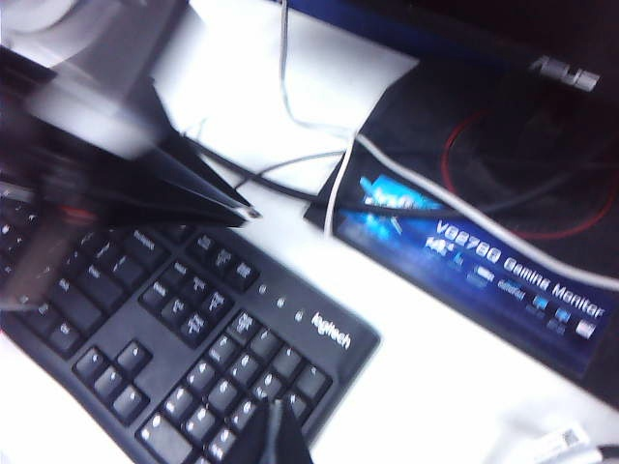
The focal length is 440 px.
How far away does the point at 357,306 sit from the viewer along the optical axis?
304 millimetres

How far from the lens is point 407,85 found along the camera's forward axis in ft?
1.28

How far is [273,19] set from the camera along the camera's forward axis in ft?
1.55

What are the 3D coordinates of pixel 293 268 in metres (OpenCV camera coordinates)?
(-0.016, 0.028, 0.323)

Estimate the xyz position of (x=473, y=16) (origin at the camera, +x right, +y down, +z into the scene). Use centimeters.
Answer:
(7.6, -10.2, 21.1)

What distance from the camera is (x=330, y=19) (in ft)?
1.49

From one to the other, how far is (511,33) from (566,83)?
35 millimetres

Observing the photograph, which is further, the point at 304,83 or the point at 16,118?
the point at 304,83

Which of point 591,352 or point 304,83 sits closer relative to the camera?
point 591,352

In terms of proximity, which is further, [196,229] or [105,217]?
[196,229]

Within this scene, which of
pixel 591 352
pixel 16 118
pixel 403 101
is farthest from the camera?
pixel 403 101

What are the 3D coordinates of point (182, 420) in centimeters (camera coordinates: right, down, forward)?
(-7.9, 11.3, 26.2)

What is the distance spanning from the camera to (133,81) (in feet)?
0.47

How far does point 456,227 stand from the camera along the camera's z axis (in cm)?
31.6

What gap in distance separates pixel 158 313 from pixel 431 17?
0.797 ft

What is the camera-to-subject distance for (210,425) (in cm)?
25.9

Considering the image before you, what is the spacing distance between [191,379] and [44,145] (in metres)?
0.16

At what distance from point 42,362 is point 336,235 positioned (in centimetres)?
21.6

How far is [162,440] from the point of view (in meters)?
0.26

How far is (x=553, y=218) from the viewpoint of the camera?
31.2 centimetres

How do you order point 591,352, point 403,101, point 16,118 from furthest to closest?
point 403,101, point 591,352, point 16,118

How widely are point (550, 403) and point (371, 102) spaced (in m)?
0.27

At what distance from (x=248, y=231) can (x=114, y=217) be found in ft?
0.39
